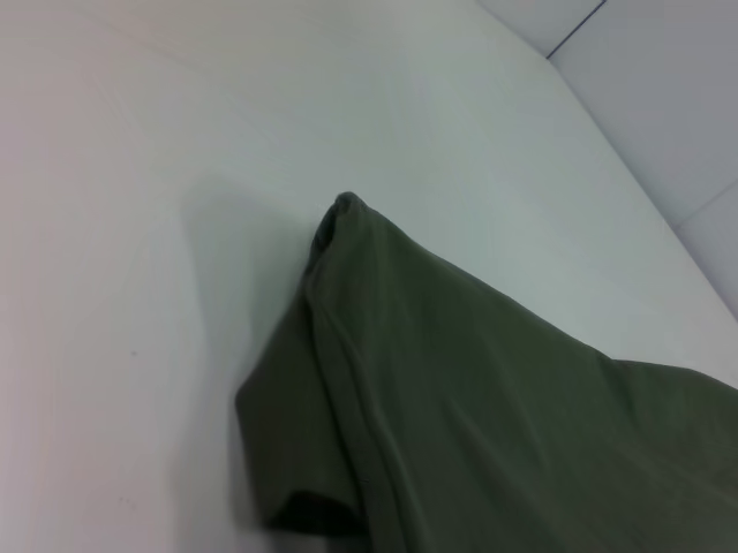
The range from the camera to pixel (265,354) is 0.251 metres.
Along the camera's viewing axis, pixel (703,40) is 1.005 metres out.
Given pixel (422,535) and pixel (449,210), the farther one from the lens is pixel (449,210).
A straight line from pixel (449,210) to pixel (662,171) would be 0.674 metres long.
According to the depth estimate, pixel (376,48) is 0.583 metres from the camera.
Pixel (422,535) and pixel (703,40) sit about 0.993 metres from each other.
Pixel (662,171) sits 1.014 metres from the camera.
